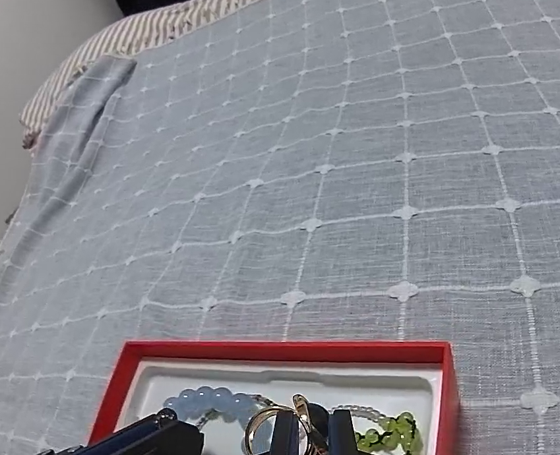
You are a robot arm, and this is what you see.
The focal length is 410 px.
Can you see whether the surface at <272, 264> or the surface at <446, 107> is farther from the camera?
surface at <446, 107>
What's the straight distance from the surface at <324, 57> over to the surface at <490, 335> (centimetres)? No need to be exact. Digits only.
51
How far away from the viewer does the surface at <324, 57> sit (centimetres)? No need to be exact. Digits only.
59
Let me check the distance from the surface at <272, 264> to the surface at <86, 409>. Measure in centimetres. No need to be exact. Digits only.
19
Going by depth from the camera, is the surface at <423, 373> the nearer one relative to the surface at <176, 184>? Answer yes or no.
yes
